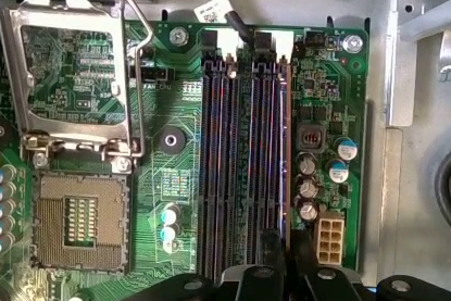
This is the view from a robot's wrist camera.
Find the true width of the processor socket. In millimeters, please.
around 40 mm
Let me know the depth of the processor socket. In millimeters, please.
around 184 mm
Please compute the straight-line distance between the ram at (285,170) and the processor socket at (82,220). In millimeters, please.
around 92 mm
